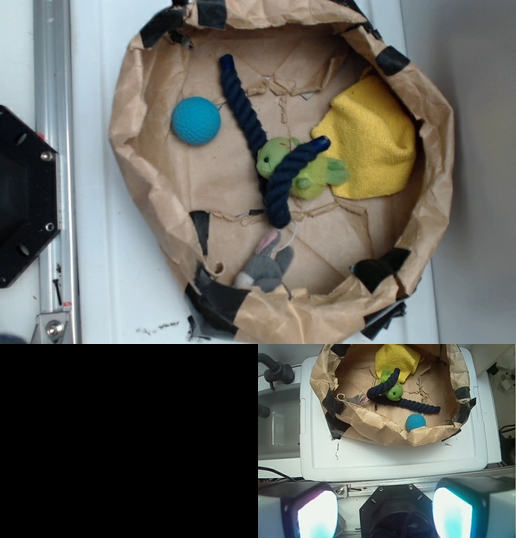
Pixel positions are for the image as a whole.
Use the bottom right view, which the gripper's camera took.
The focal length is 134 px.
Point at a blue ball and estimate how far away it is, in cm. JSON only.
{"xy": [415, 423], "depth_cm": 27.7}
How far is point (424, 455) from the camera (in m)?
0.314
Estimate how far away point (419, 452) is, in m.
0.314
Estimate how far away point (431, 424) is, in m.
0.295
